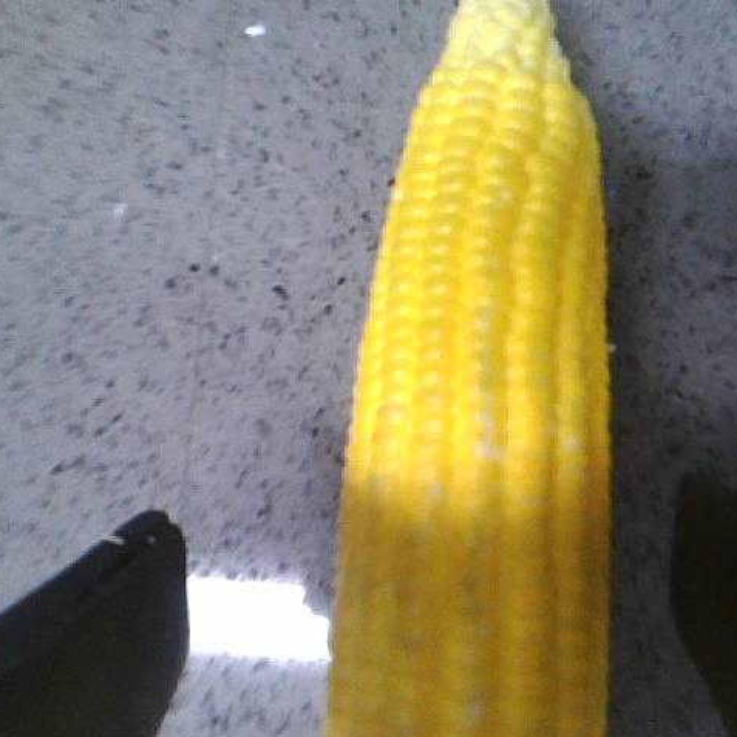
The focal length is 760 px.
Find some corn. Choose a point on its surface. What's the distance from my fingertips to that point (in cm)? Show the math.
Where the fingertips would meet: at (439, 561), depth ≈ 11.7 cm
Corn: at (472, 629), depth ≈ 11.4 cm
Ahead = object depth - fingertip depth = 11.4 - 11.7 = -0.3 cm
Right of the fingertips ≈ 0.5 cm
Down from the fingertips ≈ 0.9 cm
Straight-line distance = √(ahead² + right² + down²) = √((-0.3)² + 0.5² + 0.9²) = 1.1 cm
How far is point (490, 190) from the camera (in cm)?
13.0
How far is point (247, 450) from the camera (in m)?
0.174
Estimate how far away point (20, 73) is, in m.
0.198
